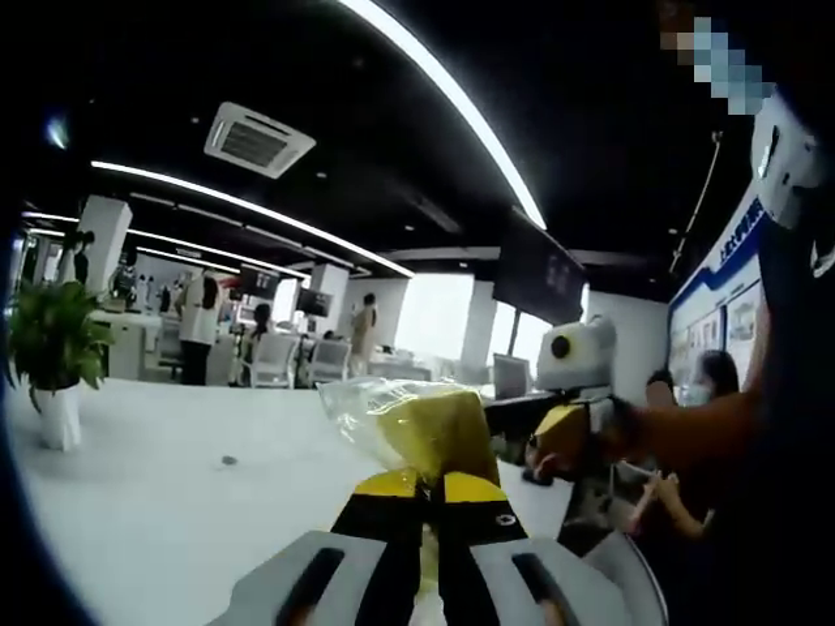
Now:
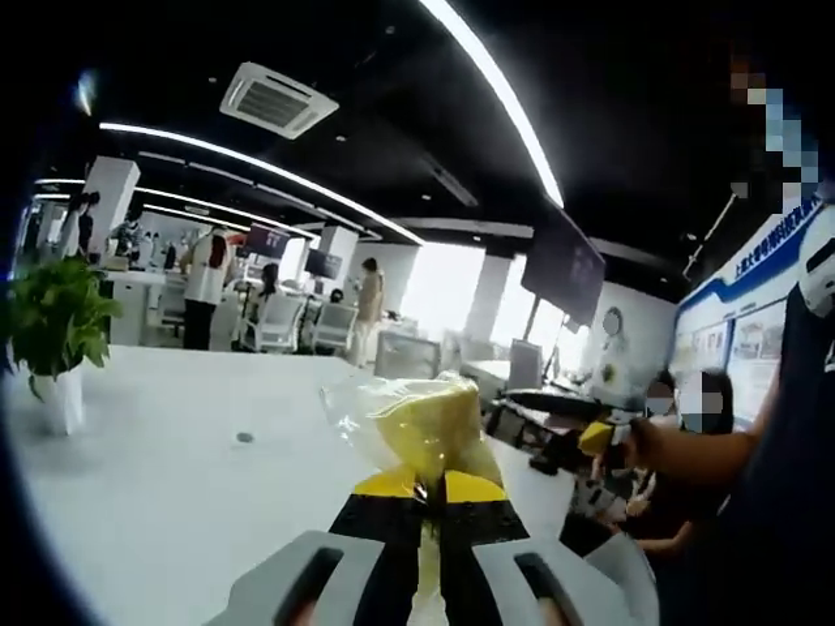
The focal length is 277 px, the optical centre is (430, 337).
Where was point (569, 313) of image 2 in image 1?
[551, 323]
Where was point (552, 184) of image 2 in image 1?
[529, 201]
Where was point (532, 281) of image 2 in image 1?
[506, 292]
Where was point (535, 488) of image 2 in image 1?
[530, 496]
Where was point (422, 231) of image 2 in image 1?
[409, 263]
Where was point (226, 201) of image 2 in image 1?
[216, 244]
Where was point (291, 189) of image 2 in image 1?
[278, 229]
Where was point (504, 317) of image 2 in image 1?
[494, 339]
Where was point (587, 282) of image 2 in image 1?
[566, 288]
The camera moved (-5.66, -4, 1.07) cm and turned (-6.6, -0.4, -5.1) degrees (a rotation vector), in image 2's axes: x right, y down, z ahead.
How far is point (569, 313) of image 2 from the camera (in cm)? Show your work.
Match in image 1: (551, 323)
Lens distortion: too large to triangulate
Estimated depth ≈ 98.3 cm
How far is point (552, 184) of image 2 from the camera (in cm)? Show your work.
Match in image 1: (529, 201)
Lens distortion: too large to triangulate
Estimated depth ≈ 188.8 cm
